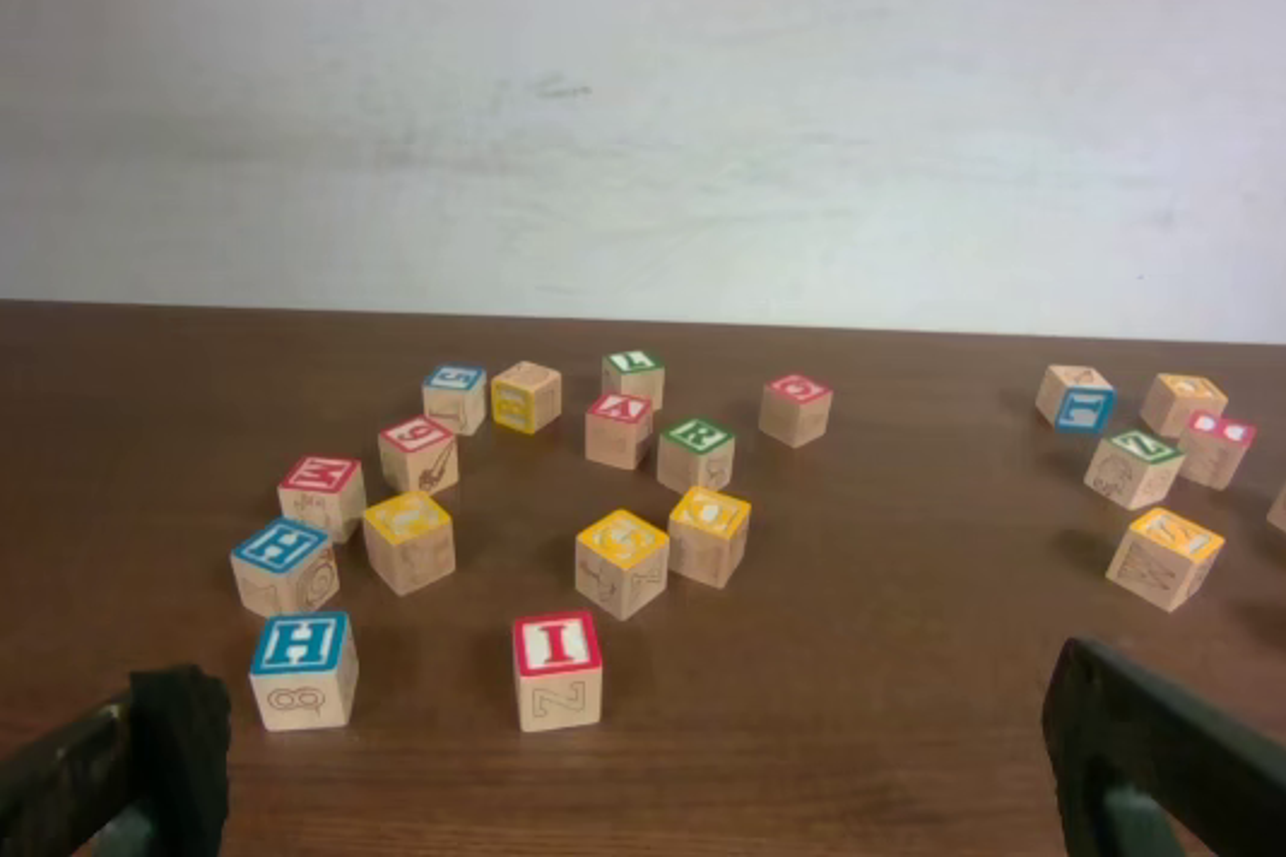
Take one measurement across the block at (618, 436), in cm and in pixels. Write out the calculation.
True size ≈ 4.0 cm
Edges: (618, 396), (618, 465)
Apparent size = 465 - 396 = 69 px
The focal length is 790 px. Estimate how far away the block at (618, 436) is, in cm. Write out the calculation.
Depth = focal length * true size / apparent size = 790 * 4.0 / 69 = 45.8 cm
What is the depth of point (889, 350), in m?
0.593
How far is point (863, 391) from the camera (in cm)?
53.7
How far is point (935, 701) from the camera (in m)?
0.309
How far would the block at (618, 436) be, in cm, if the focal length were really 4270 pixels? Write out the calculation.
Depth = focal length * true size / apparent size = 4270 * 4.0 / 69 = 247.5 cm
